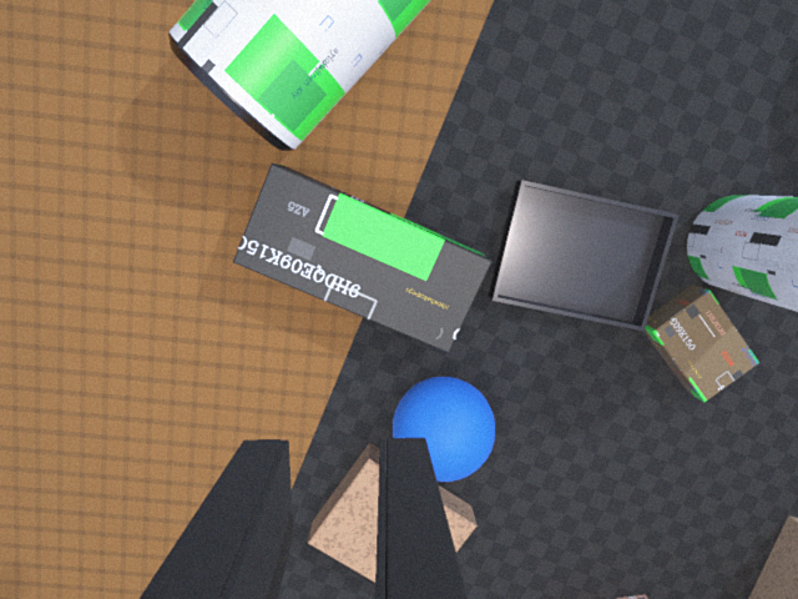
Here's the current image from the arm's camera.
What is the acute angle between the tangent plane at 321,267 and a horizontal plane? 0°
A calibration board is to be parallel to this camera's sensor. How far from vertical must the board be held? 78°
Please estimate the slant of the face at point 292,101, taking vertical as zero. 44°
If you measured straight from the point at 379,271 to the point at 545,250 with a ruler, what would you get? 10.1 cm
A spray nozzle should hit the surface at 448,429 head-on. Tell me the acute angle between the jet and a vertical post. 22°
